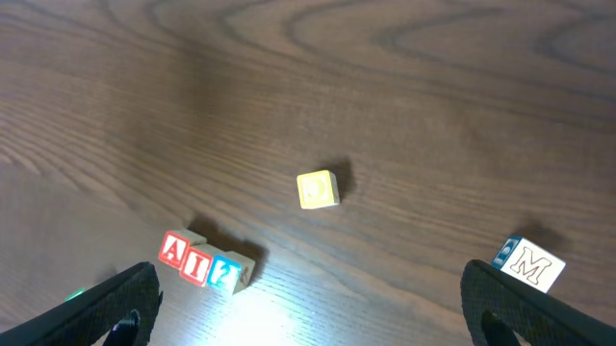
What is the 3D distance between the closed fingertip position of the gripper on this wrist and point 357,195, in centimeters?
20.4

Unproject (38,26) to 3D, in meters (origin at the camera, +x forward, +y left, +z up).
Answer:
(0.462, 0.397, 0.217)

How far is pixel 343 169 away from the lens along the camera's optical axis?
0.984ft

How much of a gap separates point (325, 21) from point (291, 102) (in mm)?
93

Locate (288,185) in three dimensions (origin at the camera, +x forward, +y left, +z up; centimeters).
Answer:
(31.4, 1.7, -1.3)

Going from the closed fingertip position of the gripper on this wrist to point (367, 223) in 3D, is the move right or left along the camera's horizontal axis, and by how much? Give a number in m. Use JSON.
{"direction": "right", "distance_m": 0.057}

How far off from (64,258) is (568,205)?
53.3cm

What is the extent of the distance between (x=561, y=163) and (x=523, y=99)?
6.1 centimetres

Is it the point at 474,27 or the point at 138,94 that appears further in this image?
the point at 138,94

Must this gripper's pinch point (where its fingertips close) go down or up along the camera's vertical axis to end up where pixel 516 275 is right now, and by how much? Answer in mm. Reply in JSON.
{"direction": "down", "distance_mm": 40}

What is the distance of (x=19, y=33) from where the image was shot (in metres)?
0.472

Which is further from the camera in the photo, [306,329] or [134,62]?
[134,62]

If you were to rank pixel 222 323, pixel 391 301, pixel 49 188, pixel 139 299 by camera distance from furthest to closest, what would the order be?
pixel 49 188 → pixel 222 323 → pixel 391 301 → pixel 139 299

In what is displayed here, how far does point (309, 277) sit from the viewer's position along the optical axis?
0.967 ft

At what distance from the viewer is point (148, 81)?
1.265ft

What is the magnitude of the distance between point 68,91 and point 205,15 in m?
0.224

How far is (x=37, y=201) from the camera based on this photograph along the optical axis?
0.413 metres

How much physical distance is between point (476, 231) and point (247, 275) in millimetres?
210

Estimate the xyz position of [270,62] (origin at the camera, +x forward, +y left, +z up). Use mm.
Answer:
(339, 37, 118)

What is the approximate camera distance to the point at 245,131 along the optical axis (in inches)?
13.24

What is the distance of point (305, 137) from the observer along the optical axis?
1.035 ft

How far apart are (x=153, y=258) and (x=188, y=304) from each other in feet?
0.218

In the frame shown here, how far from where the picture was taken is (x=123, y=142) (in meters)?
0.384

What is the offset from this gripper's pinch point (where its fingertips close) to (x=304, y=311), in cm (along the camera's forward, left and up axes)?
(19.7, 0.0, -9.7)

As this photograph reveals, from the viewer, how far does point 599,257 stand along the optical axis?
0.767ft

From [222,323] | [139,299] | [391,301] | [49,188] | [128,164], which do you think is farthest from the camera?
[49,188]

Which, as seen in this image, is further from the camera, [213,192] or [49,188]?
[49,188]
